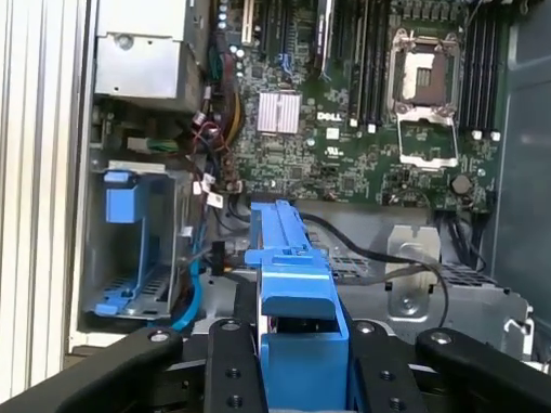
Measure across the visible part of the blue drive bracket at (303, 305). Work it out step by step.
Real size: about 2.0 cm
Edges: (260, 312), (338, 300)
Size in pixels = sqrt((338 - 260)^2 + (312 - 300)^2) = 79 px
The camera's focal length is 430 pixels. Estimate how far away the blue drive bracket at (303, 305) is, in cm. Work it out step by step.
Depth = focal length * real size / size in pixels = 430 * 2.0 / 79 = 10.9 cm
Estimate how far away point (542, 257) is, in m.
0.385
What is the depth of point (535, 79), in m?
0.419
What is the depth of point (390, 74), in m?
0.462
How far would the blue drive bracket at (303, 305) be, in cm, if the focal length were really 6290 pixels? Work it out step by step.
Depth = focal length * real size / size in pixels = 6290 * 2.0 / 79 = 159.2 cm
